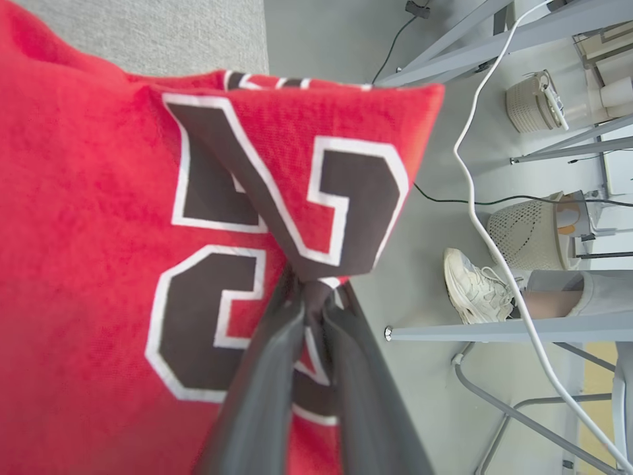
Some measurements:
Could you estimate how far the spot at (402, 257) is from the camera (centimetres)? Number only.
103.9
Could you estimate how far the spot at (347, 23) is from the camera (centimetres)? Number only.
106.0
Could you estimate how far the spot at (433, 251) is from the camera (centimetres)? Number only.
114.7
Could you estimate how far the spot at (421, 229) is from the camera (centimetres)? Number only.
110.4
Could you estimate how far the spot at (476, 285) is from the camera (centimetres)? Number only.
110.3
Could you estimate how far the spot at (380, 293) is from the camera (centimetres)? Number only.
96.3
